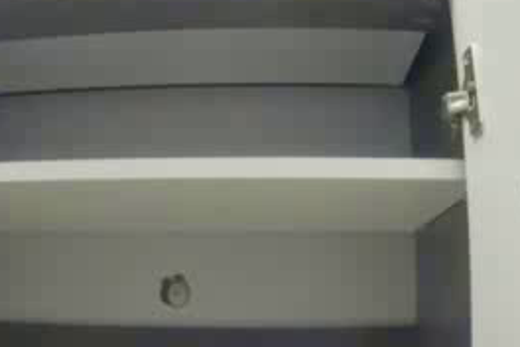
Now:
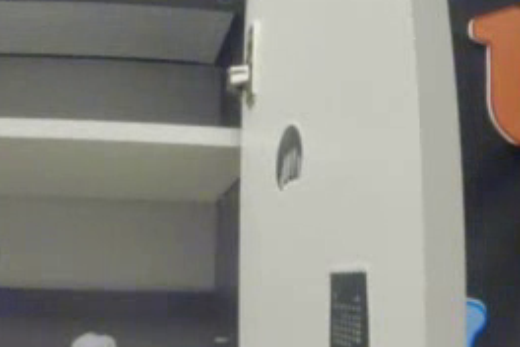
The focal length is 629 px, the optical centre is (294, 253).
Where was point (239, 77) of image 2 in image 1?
[457, 104]
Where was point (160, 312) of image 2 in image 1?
out of view
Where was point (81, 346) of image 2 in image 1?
out of view
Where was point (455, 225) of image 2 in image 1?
out of view
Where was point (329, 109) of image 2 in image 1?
out of view
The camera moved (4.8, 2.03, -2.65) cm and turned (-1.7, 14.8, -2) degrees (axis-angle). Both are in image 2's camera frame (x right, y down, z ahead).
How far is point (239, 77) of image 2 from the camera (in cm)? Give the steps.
Match in image 1: (457, 104)
Lens distortion: too large to triangulate
Estimated depth ≈ 44.0 cm
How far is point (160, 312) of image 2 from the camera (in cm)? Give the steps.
Match in image 1: out of view, so can't triangulate
Estimated depth ≈ 69.7 cm
